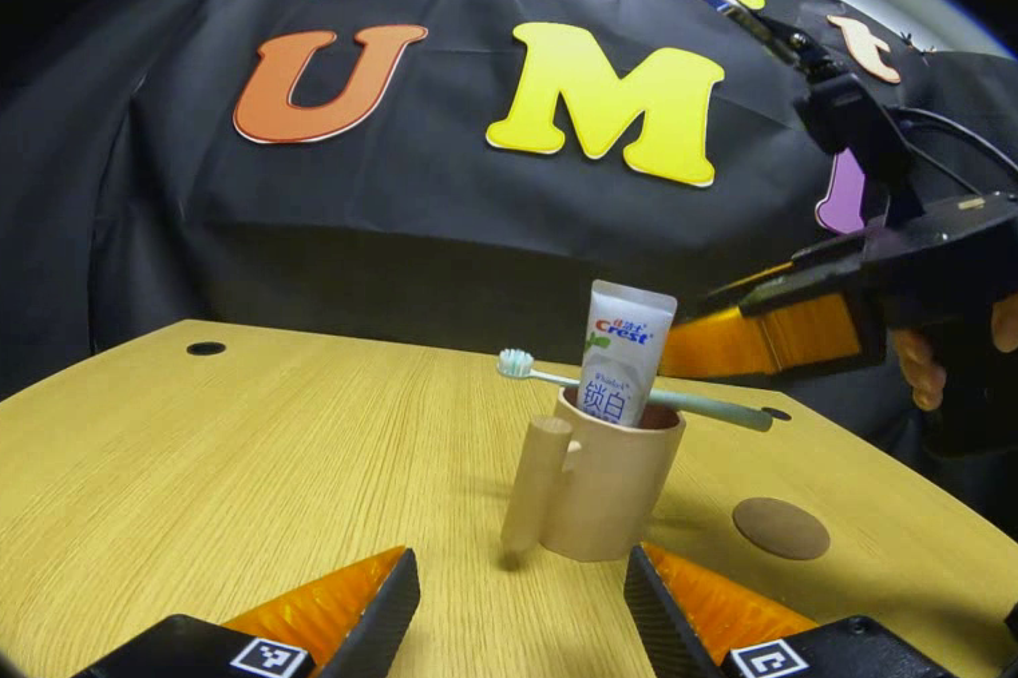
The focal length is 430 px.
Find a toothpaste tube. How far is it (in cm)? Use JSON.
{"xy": [628, 312], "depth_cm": 17.9}
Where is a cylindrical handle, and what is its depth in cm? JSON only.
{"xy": [551, 432], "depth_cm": 16.9}
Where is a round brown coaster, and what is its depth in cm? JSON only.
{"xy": [777, 526], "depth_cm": 27.0}
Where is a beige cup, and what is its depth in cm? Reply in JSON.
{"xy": [581, 506], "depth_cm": 20.3}
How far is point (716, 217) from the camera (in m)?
0.53
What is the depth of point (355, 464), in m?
0.26
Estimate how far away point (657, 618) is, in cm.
10.4
